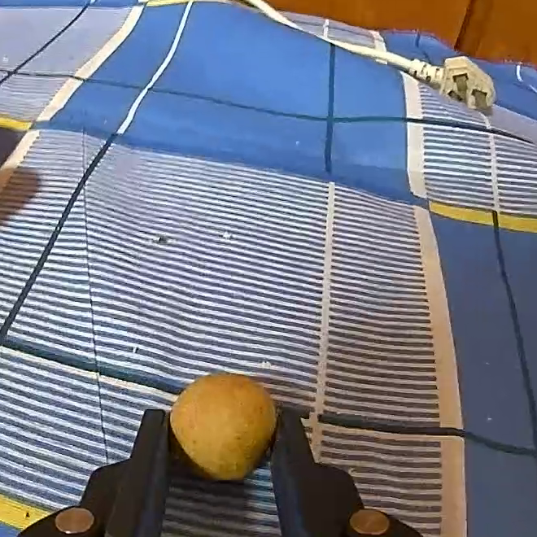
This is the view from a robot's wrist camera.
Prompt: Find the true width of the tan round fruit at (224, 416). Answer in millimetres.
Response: 23 mm.

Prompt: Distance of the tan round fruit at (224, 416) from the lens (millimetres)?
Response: 109 mm.

